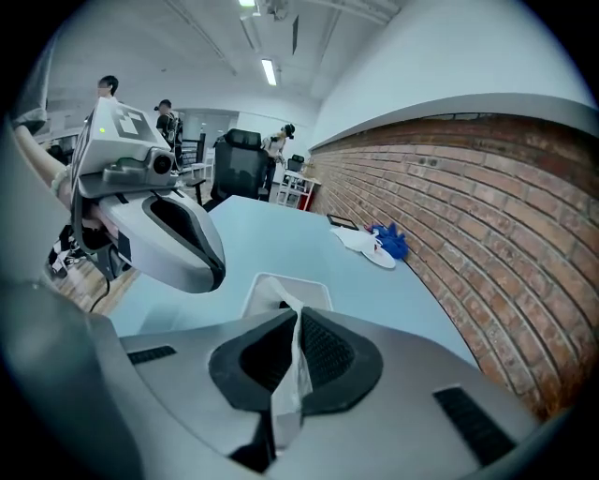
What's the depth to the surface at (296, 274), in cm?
~30.2 cm.
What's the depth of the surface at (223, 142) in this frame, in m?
~1.077 m.
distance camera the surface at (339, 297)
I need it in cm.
~27.7 cm.
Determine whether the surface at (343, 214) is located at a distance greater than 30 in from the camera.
Yep.
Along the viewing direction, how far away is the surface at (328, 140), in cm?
~184.9 cm.
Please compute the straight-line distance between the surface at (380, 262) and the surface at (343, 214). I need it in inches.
~32.8 in.
